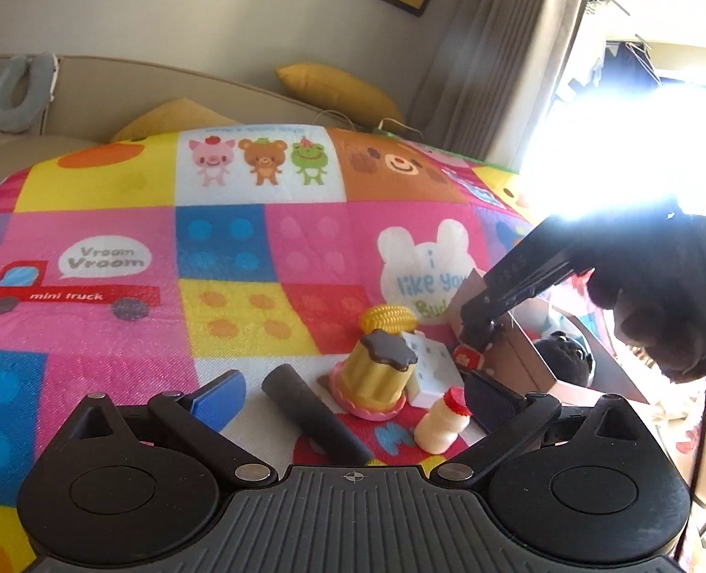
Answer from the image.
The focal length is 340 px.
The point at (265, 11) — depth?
approx. 35.0 inches
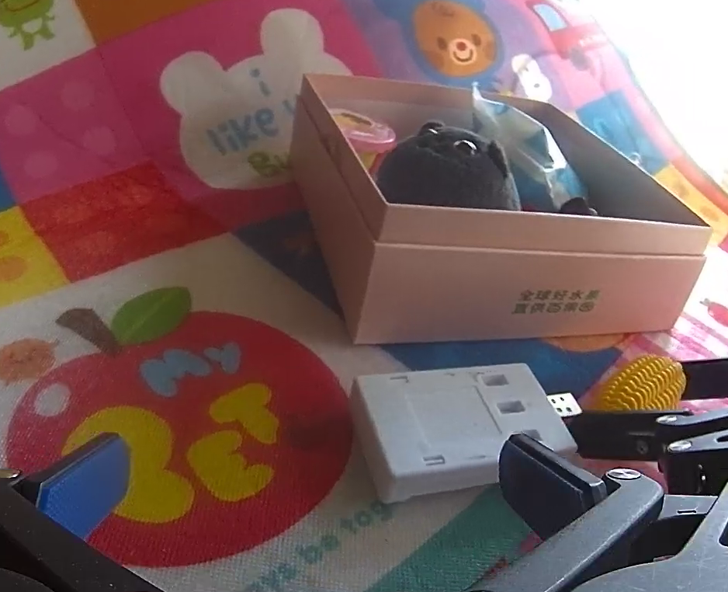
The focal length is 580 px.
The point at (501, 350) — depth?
approx. 10.6 inches
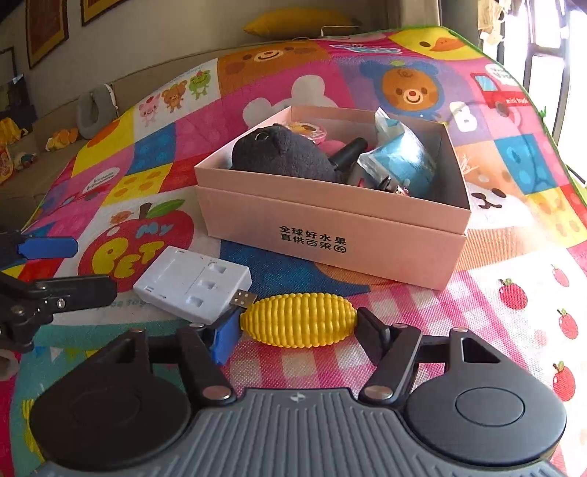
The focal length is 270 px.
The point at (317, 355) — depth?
approx. 5.9 inches
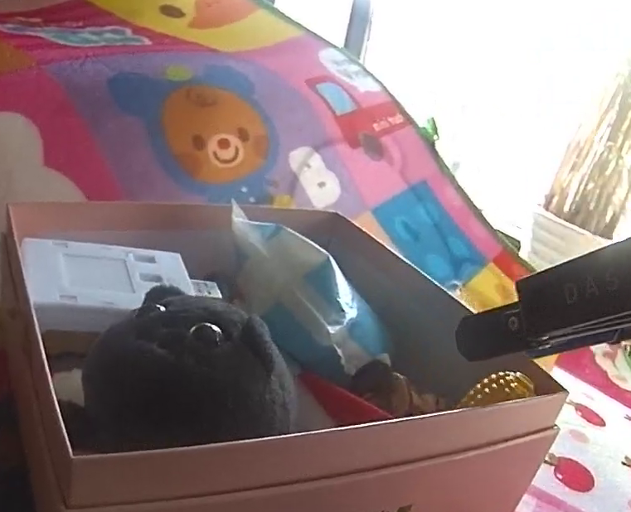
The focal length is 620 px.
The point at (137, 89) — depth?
approx. 16.0 inches
